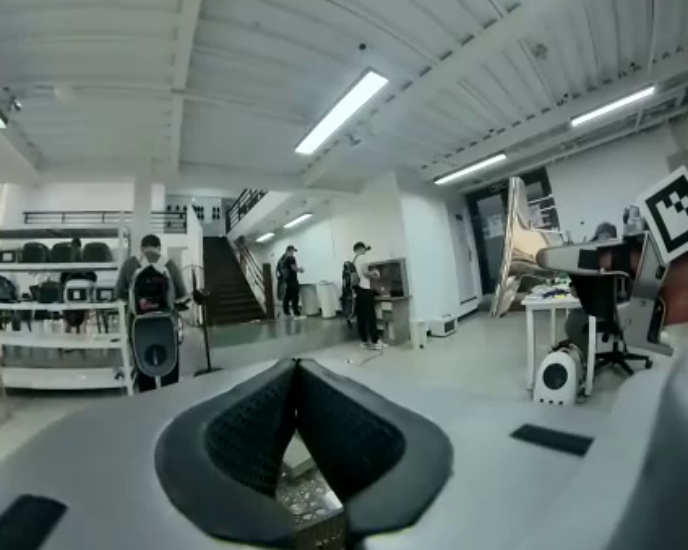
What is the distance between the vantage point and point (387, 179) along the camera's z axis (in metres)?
4.007

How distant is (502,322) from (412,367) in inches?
89.29

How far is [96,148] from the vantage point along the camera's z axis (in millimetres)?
1712

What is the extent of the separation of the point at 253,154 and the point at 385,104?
5.957ft

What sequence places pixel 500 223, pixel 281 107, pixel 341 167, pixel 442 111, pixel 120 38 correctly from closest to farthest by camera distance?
pixel 120 38 < pixel 281 107 < pixel 442 111 < pixel 341 167 < pixel 500 223

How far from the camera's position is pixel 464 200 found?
5.397m

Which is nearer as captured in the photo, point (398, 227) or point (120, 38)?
point (120, 38)

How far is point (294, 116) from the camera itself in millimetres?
2176

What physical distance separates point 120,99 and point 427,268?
464.7 cm

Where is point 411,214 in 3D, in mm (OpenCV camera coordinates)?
(1140, -973, 4017)

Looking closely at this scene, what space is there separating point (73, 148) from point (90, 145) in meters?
0.253

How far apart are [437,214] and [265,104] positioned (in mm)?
3639

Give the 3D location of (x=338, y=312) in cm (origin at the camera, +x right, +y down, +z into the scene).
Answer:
(-11.2, 80.0, 527.8)

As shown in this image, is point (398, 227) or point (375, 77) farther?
point (398, 227)

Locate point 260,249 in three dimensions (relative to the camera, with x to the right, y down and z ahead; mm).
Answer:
(-2078, -627, 5826)

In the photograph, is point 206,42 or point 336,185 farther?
point 336,185

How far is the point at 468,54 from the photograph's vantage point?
1510mm

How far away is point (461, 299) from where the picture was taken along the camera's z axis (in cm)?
481.4

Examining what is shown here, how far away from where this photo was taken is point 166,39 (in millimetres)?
914

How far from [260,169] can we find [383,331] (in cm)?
322.0

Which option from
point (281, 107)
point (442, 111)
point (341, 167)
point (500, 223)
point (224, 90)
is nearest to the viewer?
point (224, 90)

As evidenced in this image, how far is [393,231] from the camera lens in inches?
159.43

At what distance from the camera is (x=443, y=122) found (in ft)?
9.023
